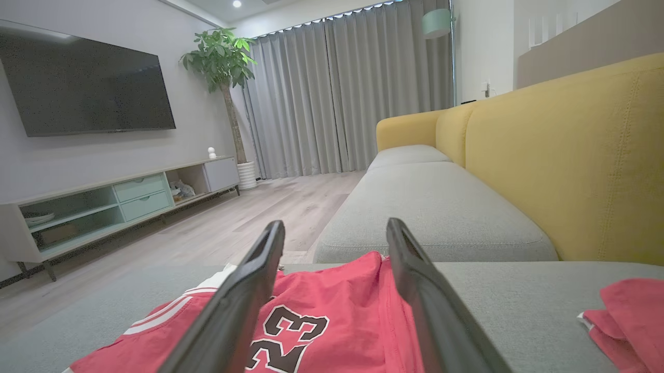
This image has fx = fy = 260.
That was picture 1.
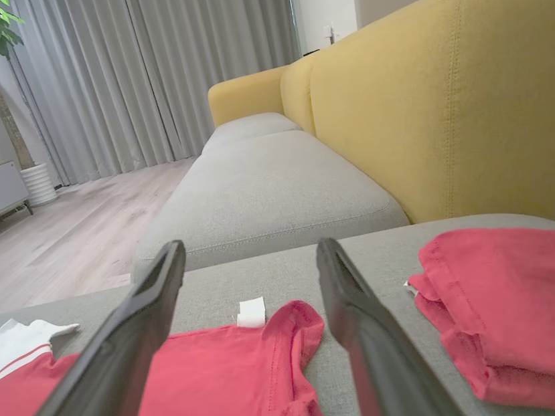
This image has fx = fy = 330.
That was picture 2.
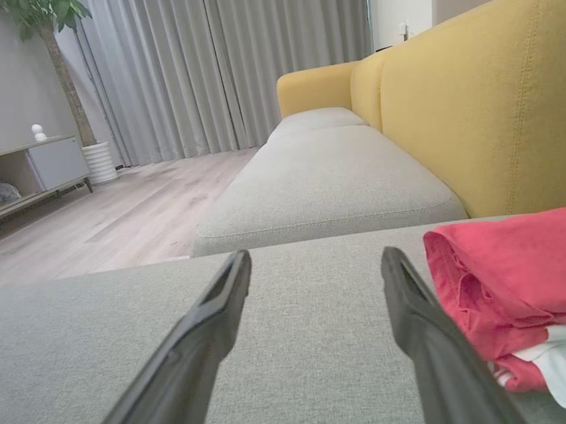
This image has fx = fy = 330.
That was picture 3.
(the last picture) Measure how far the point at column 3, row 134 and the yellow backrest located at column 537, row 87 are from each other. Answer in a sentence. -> The estimated distance from the yellow backrest located at column 537, row 87 to the point at column 3, row 134 is 131.1 inches.
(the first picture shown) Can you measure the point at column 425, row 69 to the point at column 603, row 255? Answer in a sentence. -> The distance of the point at column 425, row 69 from the point at column 603, row 255 is about 132.4 inches.
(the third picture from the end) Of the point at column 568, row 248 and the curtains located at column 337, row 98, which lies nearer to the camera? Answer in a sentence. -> Between the point at column 568, row 248 and the curtains located at column 337, row 98, the one closer to the camera is the point at column 568, row 248.
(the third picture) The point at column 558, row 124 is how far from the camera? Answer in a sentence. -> Relative to the camera, the point at column 558, row 124 sits at a depth of 17.9 inches.
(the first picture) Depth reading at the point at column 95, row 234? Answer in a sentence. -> The depth of the point at column 95, row 234 is 67.8 inches.
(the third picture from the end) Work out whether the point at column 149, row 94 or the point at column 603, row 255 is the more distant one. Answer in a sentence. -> Looking at the point at column 149, row 94 and the point at column 603, row 255, the one further back is the point at column 149, row 94.
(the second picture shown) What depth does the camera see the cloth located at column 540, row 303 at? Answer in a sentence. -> The depth of the cloth located at column 540, row 303 is 8.7 inches.
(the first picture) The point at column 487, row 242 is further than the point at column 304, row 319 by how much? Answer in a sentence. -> Relative to the camera, the point at column 487, row 242 is deeper than the point at column 304, row 319 by 9.2 inches.
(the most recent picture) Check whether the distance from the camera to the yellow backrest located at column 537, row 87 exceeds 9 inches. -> yes
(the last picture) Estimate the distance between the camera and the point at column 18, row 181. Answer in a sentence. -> In camera coordinates, the point at column 18, row 181 has a depth of 97.4 inches.
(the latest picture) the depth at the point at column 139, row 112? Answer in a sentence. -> The point at column 139, row 112 is at a depth of 148.8 inches.
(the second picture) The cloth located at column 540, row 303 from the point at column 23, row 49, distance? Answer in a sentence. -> The real-world distance between the cloth located at column 540, row 303 and the point at column 23, row 49 is approximately 173.3 inches.
